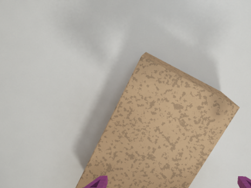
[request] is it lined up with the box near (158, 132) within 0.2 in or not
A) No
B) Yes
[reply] A
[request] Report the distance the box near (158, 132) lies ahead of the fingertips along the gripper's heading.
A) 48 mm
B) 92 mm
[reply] A
